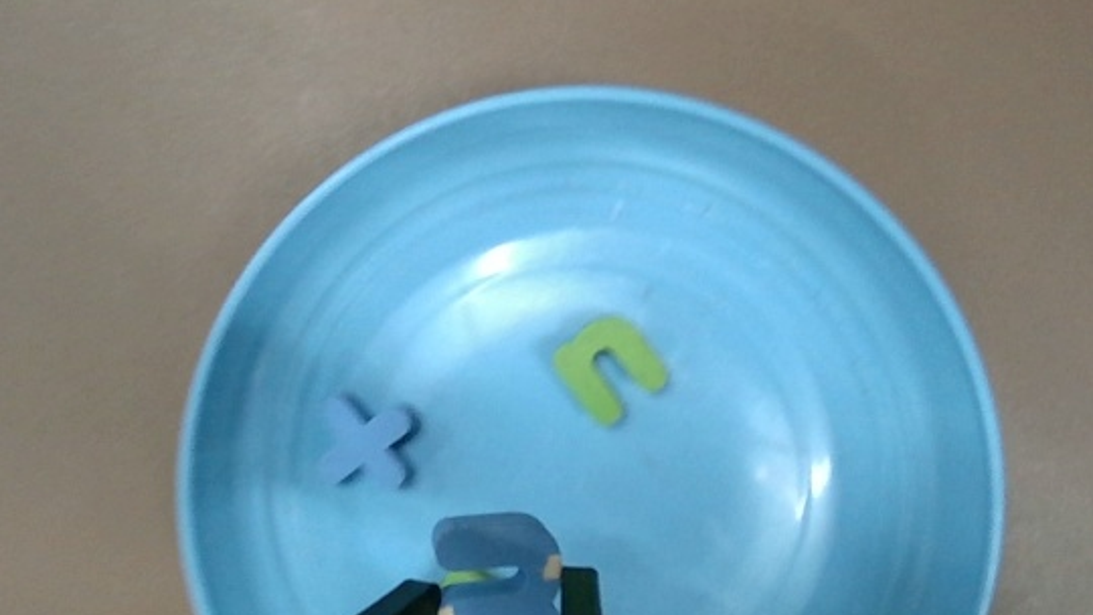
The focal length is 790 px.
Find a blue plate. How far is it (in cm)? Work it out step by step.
Location: (859, 255)
Edges: (208, 343), (1001, 456)
Apparent size = sqrt((1001 - 208)^2 + (456 - 343)^2) = 801 px
True size: about 19.0 cm
Depth = focal length * true size / apparent size = 790 * 19.0 / 801 = 18.7 cm
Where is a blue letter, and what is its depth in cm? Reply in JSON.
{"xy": [494, 563], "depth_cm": 15.2}
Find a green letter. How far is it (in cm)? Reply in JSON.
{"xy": [581, 373], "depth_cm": 20.5}
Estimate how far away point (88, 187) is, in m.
0.217
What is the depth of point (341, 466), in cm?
20.9
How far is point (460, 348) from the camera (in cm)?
21.1
